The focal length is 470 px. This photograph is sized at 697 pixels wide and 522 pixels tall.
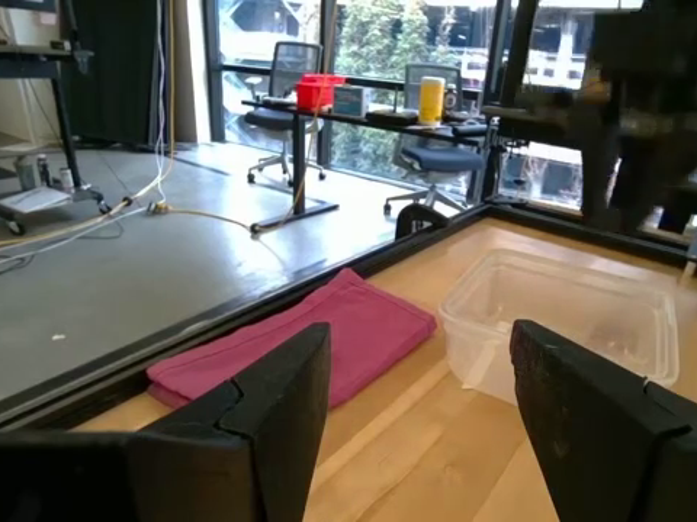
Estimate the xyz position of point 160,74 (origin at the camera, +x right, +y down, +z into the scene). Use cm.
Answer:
(-178.8, -178.5, 460.5)

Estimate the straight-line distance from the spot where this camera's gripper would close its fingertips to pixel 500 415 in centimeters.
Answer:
27.0

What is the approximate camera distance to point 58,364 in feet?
6.007

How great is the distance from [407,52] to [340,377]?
384.9 centimetres

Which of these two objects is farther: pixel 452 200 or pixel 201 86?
pixel 201 86

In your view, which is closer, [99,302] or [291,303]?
[291,303]

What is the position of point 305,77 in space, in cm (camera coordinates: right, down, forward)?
(-24.0, -105.5, 272.1)

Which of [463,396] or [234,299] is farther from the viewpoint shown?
[234,299]

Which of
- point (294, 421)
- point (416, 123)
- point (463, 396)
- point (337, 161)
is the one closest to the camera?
point (294, 421)

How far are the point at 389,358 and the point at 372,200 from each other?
3.569 m

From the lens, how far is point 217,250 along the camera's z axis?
2910 mm

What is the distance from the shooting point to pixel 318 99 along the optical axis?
8.716ft

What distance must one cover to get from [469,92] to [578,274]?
3.490 meters

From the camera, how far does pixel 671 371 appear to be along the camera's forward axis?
0.955 feet

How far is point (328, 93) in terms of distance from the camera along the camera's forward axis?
2636mm

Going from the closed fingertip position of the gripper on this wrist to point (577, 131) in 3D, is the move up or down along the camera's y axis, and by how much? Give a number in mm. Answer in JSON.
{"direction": "up", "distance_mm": 106}

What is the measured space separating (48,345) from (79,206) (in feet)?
6.250

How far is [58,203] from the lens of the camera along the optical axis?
3.215 metres

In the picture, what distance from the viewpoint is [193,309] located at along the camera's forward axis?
2259 millimetres

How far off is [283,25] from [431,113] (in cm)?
282.6

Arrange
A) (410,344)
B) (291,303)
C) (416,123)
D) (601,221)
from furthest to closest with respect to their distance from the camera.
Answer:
(416,123) → (291,303) → (410,344) → (601,221)

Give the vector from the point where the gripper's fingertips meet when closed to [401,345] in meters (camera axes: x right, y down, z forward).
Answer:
(0.030, 0.054, 0.301)

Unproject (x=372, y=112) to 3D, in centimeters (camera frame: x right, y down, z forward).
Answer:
(12.2, -73.3, 231.7)

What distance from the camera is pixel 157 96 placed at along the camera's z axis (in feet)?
15.357

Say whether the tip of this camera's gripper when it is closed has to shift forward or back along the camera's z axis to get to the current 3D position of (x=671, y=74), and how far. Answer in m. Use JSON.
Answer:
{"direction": "forward", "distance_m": 0.141}

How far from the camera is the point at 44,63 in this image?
300.5 centimetres
